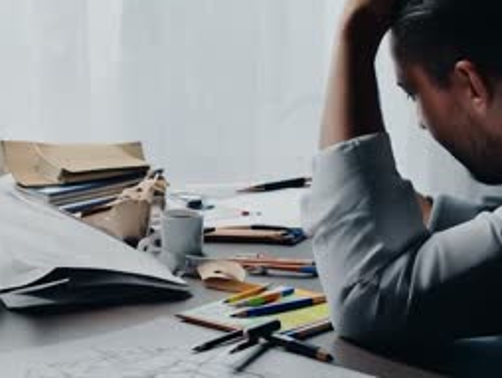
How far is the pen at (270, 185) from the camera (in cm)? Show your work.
Opposite edges: (238, 191), (310, 180)
True span parallel to the image plane ≈ 12.8 cm
Apparent span = √((310 − 238)² + (191 − 180)²) = 73 px
Focal length ≈ 980 px
Depth = focal length × true span / apparent span = 980 × 12.8 / 73 = 171.8 cm
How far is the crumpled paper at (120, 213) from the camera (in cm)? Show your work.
Opposite edges: (85, 222), (162, 169)
True span parallel to the image plane ≈ 12.7 cm
Apparent span = √((162 − 85)² + (222 − 169)²) = 93 px
Depth = focal length × true span / apparent span = 980 × 12.7 / 93 = 133.8 cm
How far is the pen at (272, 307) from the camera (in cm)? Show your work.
Opposite edges: (232, 316), (325, 299)
True span parallel to the image plane ≈ 10.0 cm
Apparent span = √((325 − 232)² + (316 − 299)²) = 95 px
Depth = focal length × true span / apparent span = 980 × 10.0 / 95 = 103.2 cm
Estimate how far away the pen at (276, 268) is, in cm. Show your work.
Opposite edges: (246, 269), (316, 269)
True span parallel to the image plane ≈ 8.6 cm
Apparent span = 316 − 246 = 70 px
Depth = focal length × true span / apparent span = 980 × 8.6 / 70 = 120.4 cm
